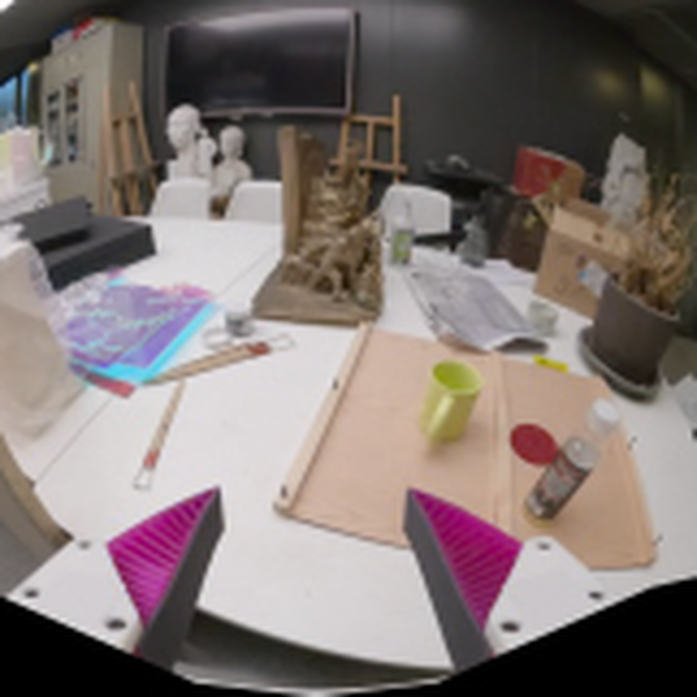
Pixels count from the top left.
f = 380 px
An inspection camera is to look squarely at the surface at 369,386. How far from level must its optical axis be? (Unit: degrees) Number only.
90
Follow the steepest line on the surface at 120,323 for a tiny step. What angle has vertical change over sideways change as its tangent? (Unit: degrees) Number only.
1
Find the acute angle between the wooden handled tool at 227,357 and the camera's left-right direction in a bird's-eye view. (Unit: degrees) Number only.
35
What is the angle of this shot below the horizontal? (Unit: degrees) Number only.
34
